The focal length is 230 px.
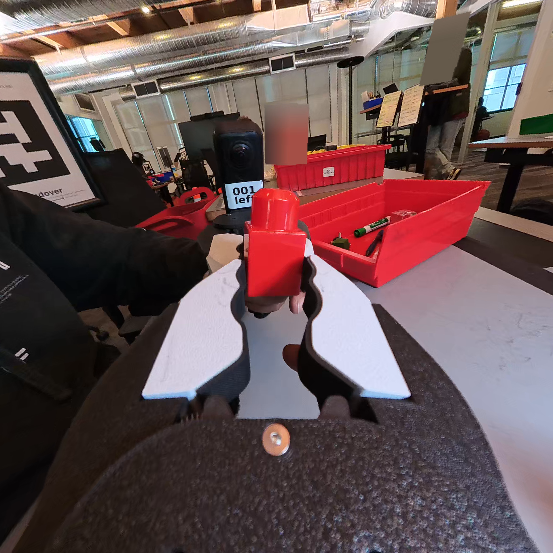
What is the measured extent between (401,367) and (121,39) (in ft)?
21.334

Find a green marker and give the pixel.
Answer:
(372, 224)

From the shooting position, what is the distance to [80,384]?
24.4cm

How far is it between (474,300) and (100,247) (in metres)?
0.533

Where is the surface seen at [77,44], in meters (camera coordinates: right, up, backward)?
(-3.607, 4.202, -4.208)

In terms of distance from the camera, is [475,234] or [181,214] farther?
[181,214]

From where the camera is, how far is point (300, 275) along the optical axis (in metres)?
0.133

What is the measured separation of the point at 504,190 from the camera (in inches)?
75.46

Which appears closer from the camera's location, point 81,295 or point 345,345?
point 345,345

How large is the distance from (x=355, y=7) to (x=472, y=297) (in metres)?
6.332

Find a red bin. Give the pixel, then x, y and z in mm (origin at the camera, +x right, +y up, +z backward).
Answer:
(419,248), at (226, 45, -368)

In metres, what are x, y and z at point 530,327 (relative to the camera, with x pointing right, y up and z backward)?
(0.279, -0.055, -0.255)

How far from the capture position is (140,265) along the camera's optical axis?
36.5 cm

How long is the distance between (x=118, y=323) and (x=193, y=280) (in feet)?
1.717

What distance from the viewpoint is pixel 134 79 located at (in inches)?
189.63

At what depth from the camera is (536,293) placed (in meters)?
0.297

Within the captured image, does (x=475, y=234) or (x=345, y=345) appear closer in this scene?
(x=345, y=345)

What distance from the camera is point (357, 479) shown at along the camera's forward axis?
4.4cm

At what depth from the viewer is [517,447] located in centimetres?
16.7
